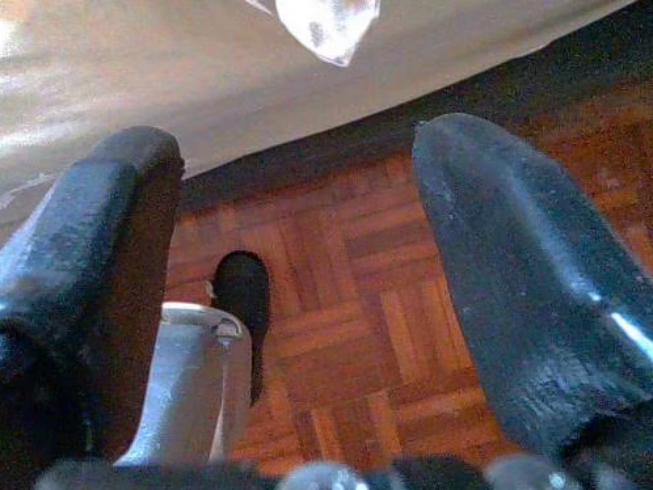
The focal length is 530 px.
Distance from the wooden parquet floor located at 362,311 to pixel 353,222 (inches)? 4.7 inches.
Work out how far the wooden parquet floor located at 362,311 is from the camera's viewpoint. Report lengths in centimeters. 71.5 centimeters.
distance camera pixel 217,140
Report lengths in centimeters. 31.0 centimeters.
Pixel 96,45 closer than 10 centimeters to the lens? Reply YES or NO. NO.
